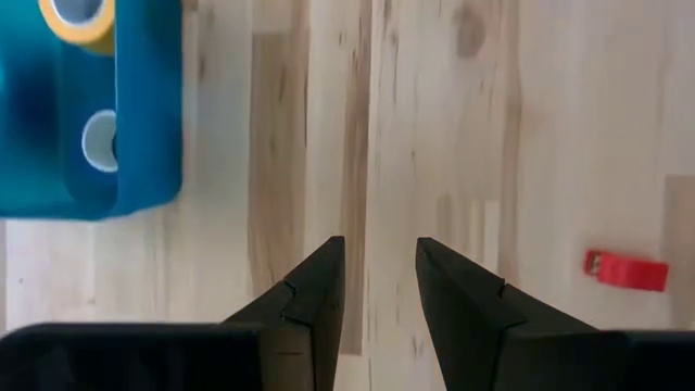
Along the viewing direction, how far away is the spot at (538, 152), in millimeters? 224 mm
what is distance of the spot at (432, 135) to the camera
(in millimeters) 236 mm
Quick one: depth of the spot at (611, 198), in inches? 8.5 in
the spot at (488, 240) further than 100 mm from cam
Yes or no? yes
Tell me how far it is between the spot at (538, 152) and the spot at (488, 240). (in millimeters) 65 mm
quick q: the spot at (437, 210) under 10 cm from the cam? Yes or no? no
